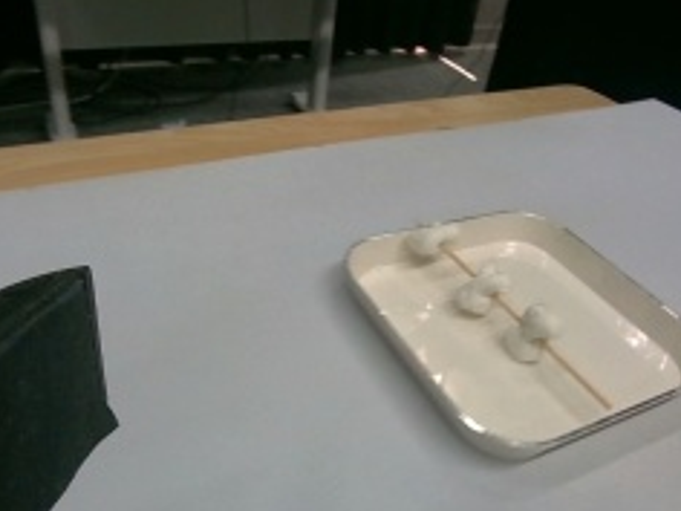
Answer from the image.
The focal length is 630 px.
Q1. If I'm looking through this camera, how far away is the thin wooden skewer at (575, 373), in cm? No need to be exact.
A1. 29 cm

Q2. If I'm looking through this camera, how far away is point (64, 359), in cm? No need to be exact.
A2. 8 cm

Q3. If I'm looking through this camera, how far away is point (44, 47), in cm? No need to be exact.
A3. 153 cm

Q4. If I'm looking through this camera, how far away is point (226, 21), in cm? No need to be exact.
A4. 174 cm

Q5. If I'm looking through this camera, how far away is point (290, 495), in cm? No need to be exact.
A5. 23 cm

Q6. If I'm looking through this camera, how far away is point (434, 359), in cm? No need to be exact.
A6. 30 cm

